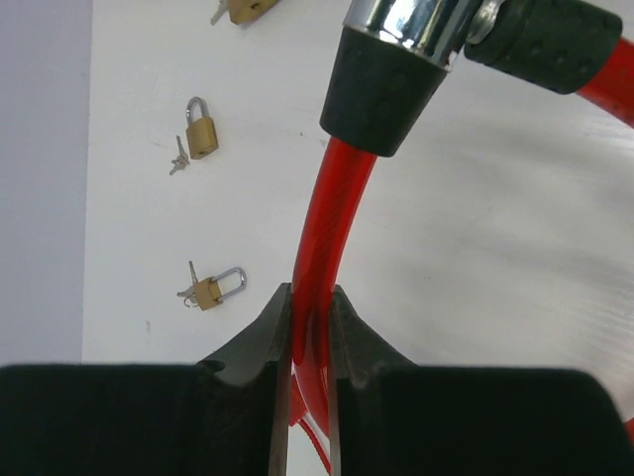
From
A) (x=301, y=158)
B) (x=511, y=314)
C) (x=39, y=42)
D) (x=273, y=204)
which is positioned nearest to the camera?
(x=511, y=314)

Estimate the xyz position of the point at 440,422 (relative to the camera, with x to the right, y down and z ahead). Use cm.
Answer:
(1.0, 1.5, 3.1)

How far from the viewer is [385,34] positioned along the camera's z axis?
0.069 metres

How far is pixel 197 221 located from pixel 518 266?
31.3 centimetres

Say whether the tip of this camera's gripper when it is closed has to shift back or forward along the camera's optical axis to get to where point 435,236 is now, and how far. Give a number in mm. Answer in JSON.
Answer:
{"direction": "forward", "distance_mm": 104}

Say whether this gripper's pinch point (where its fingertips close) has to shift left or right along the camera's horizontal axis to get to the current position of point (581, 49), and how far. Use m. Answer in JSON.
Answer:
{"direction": "right", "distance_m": 0.052}

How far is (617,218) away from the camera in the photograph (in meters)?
0.193

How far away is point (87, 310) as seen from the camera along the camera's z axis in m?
0.627

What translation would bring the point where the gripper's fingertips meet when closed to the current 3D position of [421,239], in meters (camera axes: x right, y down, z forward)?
(0.072, -0.021, 0.110)

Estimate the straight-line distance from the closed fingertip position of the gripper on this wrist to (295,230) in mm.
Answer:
182

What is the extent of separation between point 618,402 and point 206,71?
41.0cm

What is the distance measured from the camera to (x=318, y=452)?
329mm

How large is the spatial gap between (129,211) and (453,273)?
16.86 inches

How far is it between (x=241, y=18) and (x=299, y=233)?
0.617 ft

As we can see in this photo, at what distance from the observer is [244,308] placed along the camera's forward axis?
1.250ft

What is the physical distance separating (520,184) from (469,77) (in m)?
0.071

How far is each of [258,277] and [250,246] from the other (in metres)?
0.030

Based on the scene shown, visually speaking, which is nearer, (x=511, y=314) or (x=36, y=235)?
(x=511, y=314)

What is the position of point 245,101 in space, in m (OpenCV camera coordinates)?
(-0.068, -0.128, 0.349)

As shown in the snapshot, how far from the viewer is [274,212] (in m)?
0.340

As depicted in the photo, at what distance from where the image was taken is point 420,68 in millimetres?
70

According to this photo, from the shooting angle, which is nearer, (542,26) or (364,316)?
(542,26)

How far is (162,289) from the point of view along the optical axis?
1.548ft

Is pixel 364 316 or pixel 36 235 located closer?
pixel 364 316

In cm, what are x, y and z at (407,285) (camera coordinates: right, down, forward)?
(6.1, 2.9, 26.9)

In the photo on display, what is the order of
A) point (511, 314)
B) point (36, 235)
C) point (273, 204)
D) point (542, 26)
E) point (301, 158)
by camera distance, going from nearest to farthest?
point (542, 26), point (511, 314), point (301, 158), point (273, 204), point (36, 235)

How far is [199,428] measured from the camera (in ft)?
0.126
